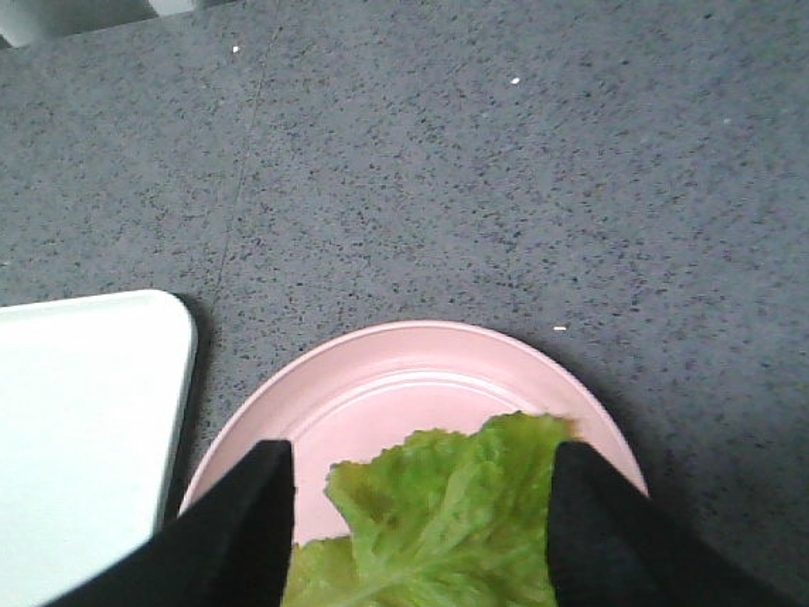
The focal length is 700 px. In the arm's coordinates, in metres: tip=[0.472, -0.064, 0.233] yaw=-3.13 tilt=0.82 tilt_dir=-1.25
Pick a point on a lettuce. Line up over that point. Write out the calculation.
Lettuce: at (436, 590)
Going straight down, the gripper lands at: (541, 559)
Offset right in the image ≈ -0.038 m
Offset up in the image ≈ -0.011 m
Image right, in the arm's axes = (cos(yaw), sin(yaw)) = (cos(-3.13), sin(-3.13)) = (-1.000, -0.012)
Image up, in the arm's axes = (-sin(yaw), cos(yaw)) = (0.012, -1.000)
Move = offset right × image right + offset up × image up = -0.038 × (-1.000, -0.012) + (-0.011) × (0.012, -1.000) = (0.038, 0.011) m
Target = tip + move = (0.472, -0.064) + (0.038, 0.011) = (0.510, -0.053) m
Distance to move = √(0.038² + 0.011²) = 0.040 m
Lined up to begin with (within 0.02 m)? 0.040 ≥ 0.02, so no
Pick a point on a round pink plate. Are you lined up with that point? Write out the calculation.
Round pink plate: at (379, 382)
Going straight down, the gripper lands at: (541, 559)
Offset right in the image ≈ -0.070 m
Offset up in the image ≈ 0.076 m
Image right, in the arm's axes = (cos(yaw), sin(yaw)) = (cos(-3.13), sin(-3.13)) = (-1.000, -0.012)
Image up, in the arm's axes = (-sin(yaw), cos(yaw)) = (0.012, -1.000)
Move = offset right × image right + offset up × image up = -0.070 × (-1.000, -0.012) + 0.076 × (0.012, -1.000) = (0.071, -0.075) m
Target = tip + move = (0.472, -0.064) + (0.071, -0.075) = (0.543, -0.139) m
Distance to move = √(0.071² + (-0.075)²) = 0.103 m
Lined up (within 0.02 m)? 0.103 ≥ 0.02, so no
